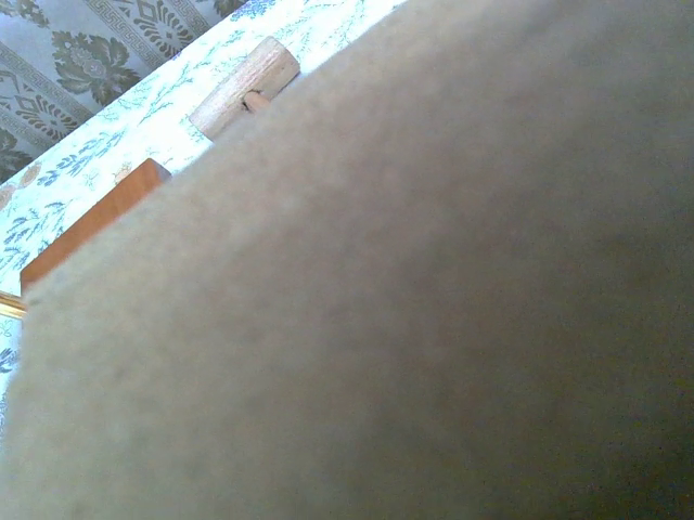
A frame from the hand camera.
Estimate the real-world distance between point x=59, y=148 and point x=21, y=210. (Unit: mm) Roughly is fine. 66
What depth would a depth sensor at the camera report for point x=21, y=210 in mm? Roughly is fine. 363
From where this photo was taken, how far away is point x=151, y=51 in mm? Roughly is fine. 372
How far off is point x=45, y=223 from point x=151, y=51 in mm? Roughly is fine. 174
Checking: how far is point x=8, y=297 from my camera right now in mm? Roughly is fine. 176
